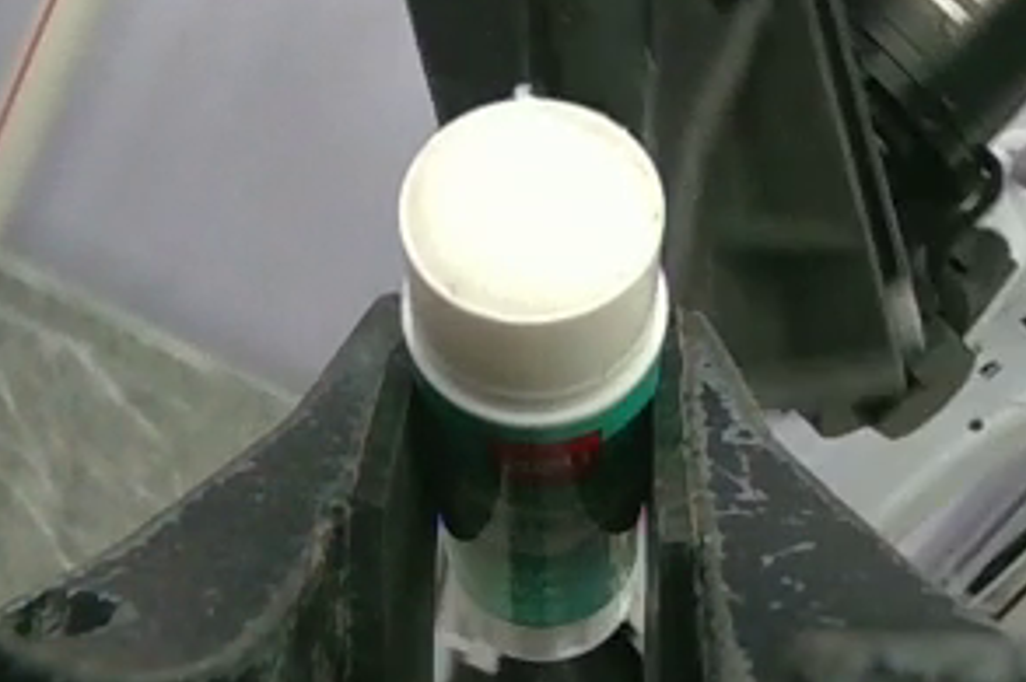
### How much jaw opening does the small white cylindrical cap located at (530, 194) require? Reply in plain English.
I'd say 1.7 cm.

